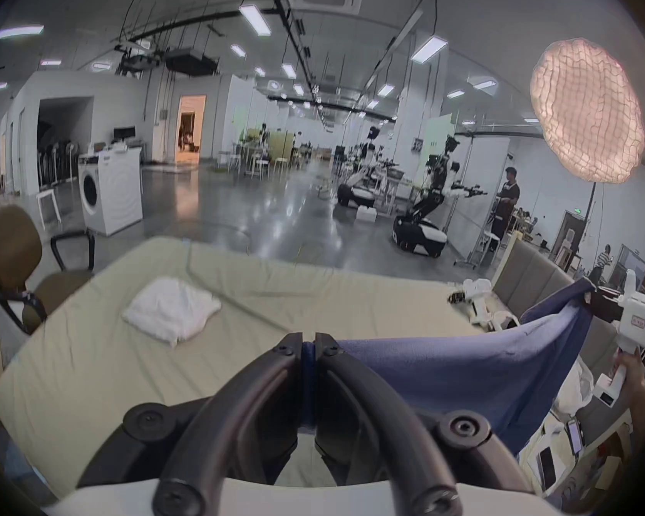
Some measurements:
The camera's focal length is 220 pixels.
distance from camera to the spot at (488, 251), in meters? 3.0
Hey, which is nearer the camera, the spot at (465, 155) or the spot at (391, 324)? spot at (391, 324)
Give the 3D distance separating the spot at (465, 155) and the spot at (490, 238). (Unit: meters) 1.4
